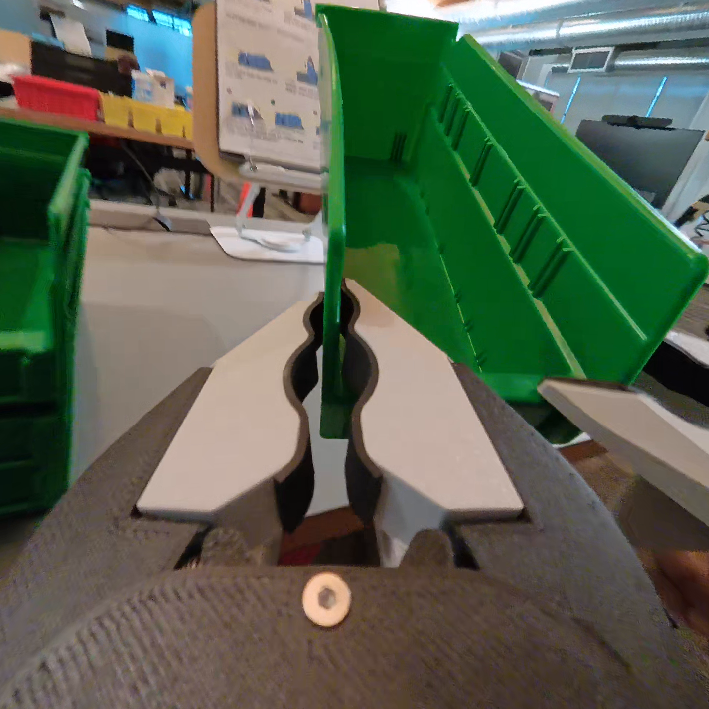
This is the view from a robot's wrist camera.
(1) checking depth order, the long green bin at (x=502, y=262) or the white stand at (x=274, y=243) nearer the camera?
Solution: the long green bin
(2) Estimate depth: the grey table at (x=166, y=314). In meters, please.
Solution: approx. 0.420 metres
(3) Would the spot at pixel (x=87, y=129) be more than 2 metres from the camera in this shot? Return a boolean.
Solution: false
